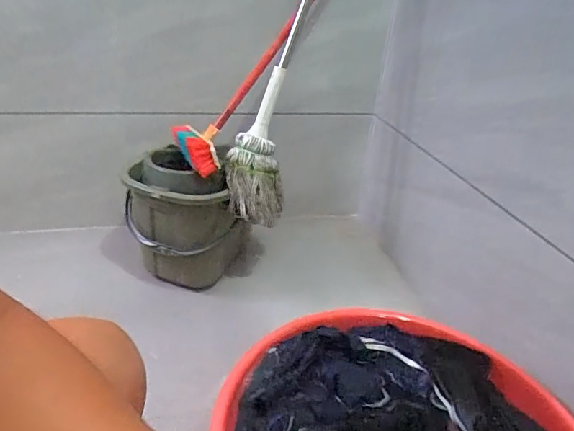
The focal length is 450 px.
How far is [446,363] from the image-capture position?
0.821 m

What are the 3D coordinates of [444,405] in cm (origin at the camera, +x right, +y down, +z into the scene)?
(26.0, 31.4, 75.3)

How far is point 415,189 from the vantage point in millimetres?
1319

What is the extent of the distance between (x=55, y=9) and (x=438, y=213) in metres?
1.121

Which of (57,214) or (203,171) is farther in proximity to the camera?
(57,214)

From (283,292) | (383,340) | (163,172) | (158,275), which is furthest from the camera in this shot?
(283,292)

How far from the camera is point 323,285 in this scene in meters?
1.391

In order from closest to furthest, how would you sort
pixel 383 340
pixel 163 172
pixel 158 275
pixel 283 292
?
pixel 383 340, pixel 163 172, pixel 158 275, pixel 283 292

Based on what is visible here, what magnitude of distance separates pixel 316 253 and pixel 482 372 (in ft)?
2.343

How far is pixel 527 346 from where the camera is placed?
0.895m

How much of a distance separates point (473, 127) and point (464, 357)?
1.717 feet

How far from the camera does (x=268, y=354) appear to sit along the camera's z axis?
2.653 ft

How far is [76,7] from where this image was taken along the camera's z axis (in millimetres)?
1117

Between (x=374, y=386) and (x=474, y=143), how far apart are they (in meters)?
0.621

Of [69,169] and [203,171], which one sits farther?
[69,169]

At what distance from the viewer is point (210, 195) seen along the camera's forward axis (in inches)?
41.21

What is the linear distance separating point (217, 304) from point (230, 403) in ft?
1.566

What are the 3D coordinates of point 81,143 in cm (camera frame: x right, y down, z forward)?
(-62.1, -21.6, 134.3)

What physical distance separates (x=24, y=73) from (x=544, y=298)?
1.330 metres

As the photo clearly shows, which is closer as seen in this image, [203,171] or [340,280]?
[203,171]

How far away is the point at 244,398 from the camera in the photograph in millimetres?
743

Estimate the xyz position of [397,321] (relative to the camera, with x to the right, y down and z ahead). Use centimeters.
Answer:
(22.0, 21.3, 90.8)

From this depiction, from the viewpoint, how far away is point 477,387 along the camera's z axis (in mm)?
782
